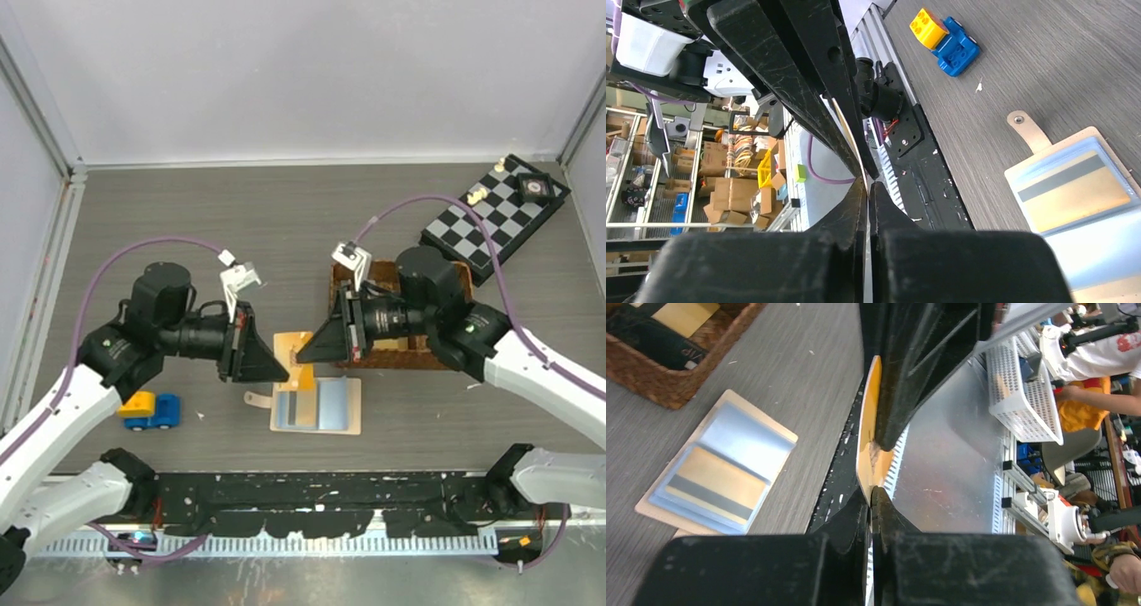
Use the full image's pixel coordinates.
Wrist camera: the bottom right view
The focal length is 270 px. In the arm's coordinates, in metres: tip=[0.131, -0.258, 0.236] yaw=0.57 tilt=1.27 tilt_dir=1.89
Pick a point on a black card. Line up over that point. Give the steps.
Black card: at (650, 341)
Spot straight below the gripper: (751, 516)
Gap right in the image: about -0.125 m
Gap up in the image: about 0.169 m
Image right, in the arm's axes = (cos(yaw), sin(yaw)) = (cos(0.57), sin(0.57)) = (0.842, 0.540)
Image up, in the arm's axes = (-sin(yaw), cos(yaw)) = (-0.540, 0.842)
Move = gap right * image right + gap up * image up = -0.125 * (0.842, 0.540) + 0.169 * (-0.540, 0.842) = (-0.197, 0.075) m
New position = tip + move = (0.131, -0.258) + (-0.197, 0.075) = (-0.066, -0.183) m
Length of the move = sqrt((-0.197)^2 + 0.075^2) = 0.211 m
Lined up before the move (within 0.02 m)? 0.211 >= 0.02, so no
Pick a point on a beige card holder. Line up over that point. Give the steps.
Beige card holder: at (752, 437)
Spot straight below the gripper: (751, 516)
Gap right in the image: about -0.012 m
Gap up in the image: about 0.093 m
Image right, in the arm's axes = (cos(yaw), sin(yaw)) = (cos(0.57), sin(0.57)) = (0.842, 0.540)
Image up, in the arm's axes = (-sin(yaw), cos(yaw)) = (-0.540, 0.842)
Move = gap right * image right + gap up * image up = -0.012 * (0.842, 0.540) + 0.093 * (-0.540, 0.842) = (-0.060, 0.072) m
New position = tip + move = (0.131, -0.258) + (-0.060, 0.072) = (0.071, -0.186) m
Length of the move = sqrt((-0.060)^2 + 0.072^2) = 0.094 m
Lined up before the move (within 0.02 m)? 0.094 >= 0.02, so no
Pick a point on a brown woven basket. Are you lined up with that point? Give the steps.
Brown woven basket: at (662, 388)
Spot straight below the gripper: (751, 516)
Gap right in the image: about -0.104 m
Gap up in the image: about 0.110 m
Image right, in the arm's axes = (cos(yaw), sin(yaw)) = (cos(0.57), sin(0.57)) = (0.842, 0.540)
Image up, in the arm's axes = (-sin(yaw), cos(yaw)) = (-0.540, 0.842)
Move = gap right * image right + gap up * image up = -0.104 * (0.842, 0.540) + 0.110 * (-0.540, 0.842) = (-0.147, 0.036) m
New position = tip + move = (0.131, -0.258) + (-0.147, 0.036) = (-0.016, -0.222) m
Length of the move = sqrt((-0.147)^2 + 0.036^2) = 0.151 m
Lined up (within 0.02 m)? 0.151 >= 0.02, so no
